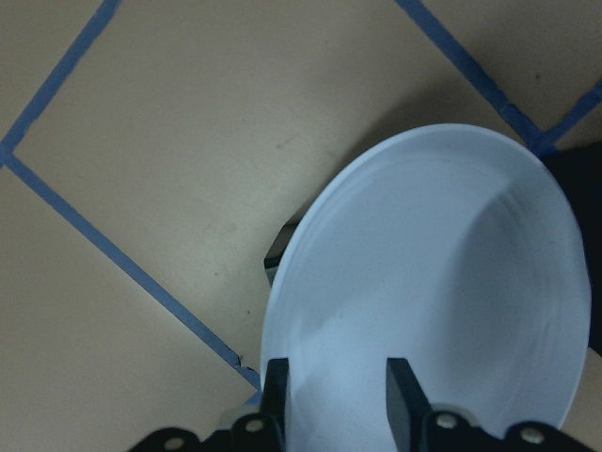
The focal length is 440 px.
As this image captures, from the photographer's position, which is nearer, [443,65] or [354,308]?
[354,308]

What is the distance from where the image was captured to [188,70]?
0.26 metres

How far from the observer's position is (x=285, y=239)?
0.780 ft

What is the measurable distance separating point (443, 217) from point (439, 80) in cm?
8.3

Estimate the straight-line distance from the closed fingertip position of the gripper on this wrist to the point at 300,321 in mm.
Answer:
48

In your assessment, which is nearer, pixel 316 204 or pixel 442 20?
pixel 316 204

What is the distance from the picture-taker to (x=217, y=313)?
0.29 metres

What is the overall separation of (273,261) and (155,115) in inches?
4.99

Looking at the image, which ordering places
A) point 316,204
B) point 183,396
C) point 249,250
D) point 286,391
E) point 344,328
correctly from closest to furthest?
1. point 286,391
2. point 316,204
3. point 344,328
4. point 249,250
5. point 183,396

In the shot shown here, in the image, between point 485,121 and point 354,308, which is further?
point 485,121

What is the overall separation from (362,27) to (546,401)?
226 millimetres

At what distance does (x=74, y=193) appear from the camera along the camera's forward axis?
0.28m

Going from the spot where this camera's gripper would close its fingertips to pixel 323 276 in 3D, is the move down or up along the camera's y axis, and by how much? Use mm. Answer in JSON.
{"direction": "up", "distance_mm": 34}

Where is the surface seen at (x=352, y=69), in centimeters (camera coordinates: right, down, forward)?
(2.8, -9.2, 25.3)

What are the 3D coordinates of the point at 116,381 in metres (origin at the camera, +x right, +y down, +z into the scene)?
(-0.134, 0.110, 0.312)

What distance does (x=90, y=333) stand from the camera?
0.30 meters

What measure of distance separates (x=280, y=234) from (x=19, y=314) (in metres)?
0.20

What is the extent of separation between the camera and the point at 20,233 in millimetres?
291

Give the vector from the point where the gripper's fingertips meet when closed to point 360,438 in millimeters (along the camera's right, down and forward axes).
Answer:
(18, 54, 70)

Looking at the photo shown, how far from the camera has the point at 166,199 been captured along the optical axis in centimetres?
27.9

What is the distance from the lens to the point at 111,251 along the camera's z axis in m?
0.29

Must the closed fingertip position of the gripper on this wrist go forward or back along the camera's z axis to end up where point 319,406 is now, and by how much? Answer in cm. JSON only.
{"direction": "forward", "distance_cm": 5.5}

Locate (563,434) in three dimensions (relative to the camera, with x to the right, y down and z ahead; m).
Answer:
(0.063, 0.050, 0.105)

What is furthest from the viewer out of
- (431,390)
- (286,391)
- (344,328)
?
(431,390)

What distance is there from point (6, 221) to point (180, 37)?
0.17m

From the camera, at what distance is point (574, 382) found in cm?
22.2

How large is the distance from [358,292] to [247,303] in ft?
0.32
